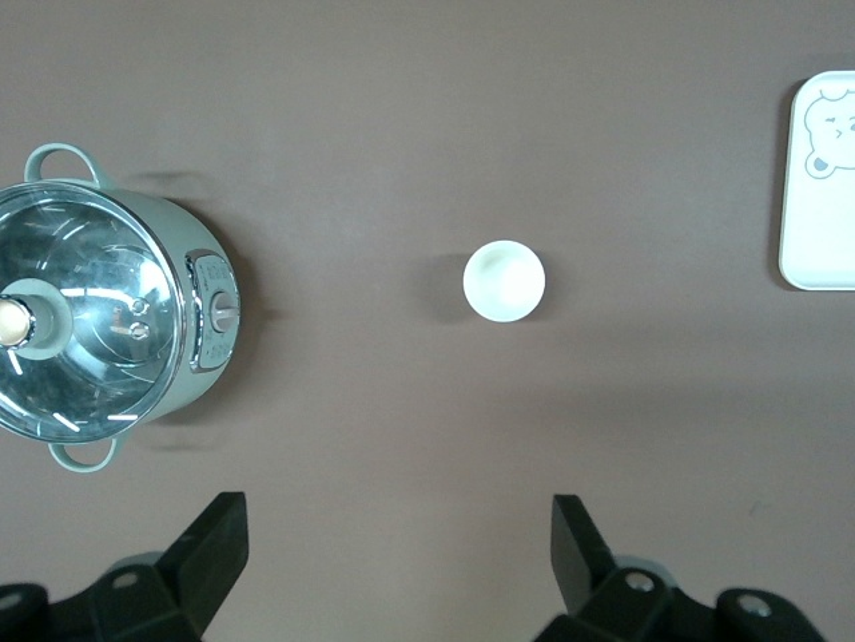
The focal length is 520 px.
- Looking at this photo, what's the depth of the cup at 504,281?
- 52.4 cm
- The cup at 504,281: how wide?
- 8.0 cm
